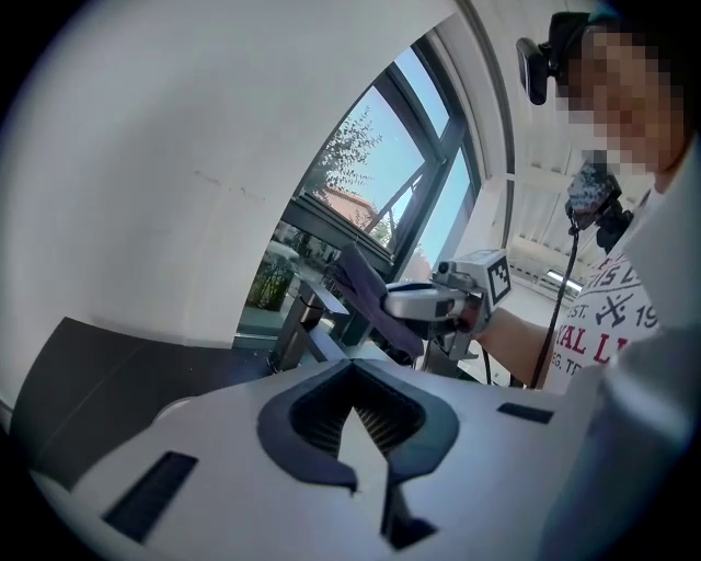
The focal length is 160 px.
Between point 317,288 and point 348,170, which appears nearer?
point 317,288

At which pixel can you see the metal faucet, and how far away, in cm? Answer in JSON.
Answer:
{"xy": [294, 328], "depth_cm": 25.9}

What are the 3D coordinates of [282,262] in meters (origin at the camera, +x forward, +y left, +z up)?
(0.717, 0.312, 0.078)

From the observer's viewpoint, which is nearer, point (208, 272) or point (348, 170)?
point (208, 272)

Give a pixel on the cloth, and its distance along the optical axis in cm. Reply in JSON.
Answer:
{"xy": [370, 289], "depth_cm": 17.6}

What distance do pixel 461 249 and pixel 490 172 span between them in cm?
99.2

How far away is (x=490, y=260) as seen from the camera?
16.8 centimetres

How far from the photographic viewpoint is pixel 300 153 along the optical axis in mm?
234

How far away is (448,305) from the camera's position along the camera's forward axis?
17.8 cm

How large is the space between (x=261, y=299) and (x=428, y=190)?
118.0cm

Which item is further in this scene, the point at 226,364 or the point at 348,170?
the point at 348,170

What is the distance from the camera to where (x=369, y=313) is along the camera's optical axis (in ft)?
0.591

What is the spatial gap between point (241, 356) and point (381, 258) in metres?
0.798

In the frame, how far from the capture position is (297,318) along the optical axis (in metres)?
0.260

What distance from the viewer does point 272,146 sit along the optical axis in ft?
0.667

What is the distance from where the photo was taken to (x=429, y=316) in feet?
0.581

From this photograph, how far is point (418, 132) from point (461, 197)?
120.1 cm

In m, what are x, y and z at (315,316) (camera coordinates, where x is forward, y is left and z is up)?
(0.269, 0.058, -0.061)

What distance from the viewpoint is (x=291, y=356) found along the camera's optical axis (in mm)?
271
